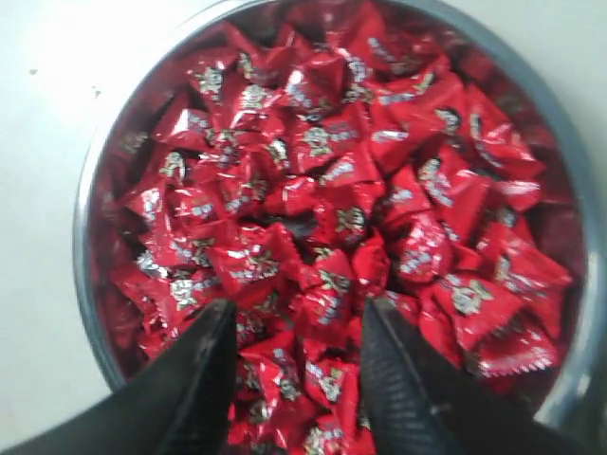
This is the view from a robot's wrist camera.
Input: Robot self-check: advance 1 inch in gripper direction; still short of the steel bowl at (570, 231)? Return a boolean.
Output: True
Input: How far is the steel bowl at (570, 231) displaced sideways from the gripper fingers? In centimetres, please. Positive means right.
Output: 10.2
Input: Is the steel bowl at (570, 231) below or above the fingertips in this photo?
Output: Above
